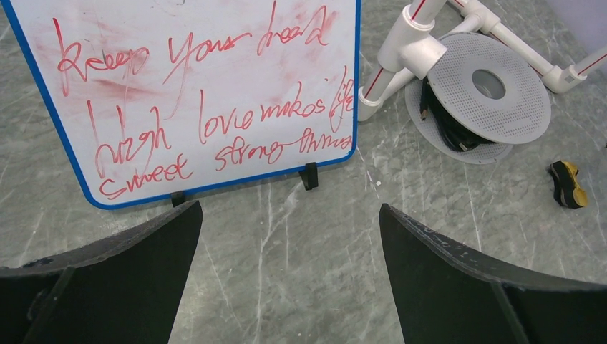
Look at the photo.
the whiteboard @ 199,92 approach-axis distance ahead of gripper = 7 inches.
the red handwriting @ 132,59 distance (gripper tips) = 9 inches.
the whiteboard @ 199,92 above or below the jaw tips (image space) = Above.
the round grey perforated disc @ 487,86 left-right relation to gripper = Right.
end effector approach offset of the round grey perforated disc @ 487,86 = 12 inches.
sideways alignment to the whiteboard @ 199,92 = Left 4 inches.
